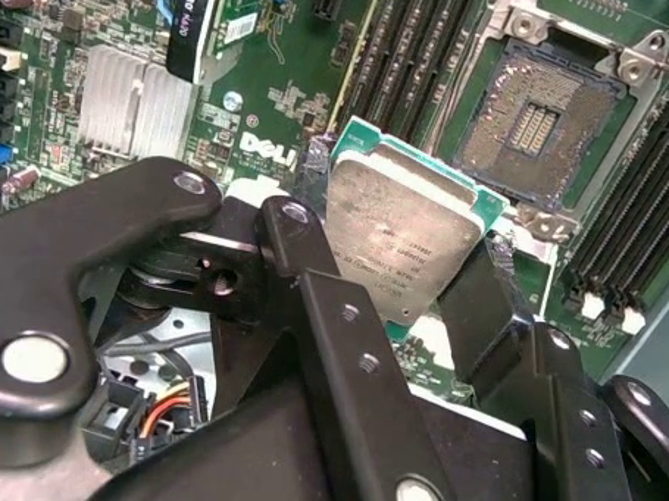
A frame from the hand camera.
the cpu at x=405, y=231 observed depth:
152 millimeters.
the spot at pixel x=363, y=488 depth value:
63 millimeters.
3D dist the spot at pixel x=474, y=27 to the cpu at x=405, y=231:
113 millimeters.
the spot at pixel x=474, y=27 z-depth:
222 millimeters.
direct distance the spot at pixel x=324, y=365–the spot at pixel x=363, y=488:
19 millimeters.
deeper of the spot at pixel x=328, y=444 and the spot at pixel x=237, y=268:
The spot at pixel x=237, y=268.
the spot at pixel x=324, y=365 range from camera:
79 millimeters.
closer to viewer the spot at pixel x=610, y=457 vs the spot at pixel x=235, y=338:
The spot at pixel x=610, y=457.
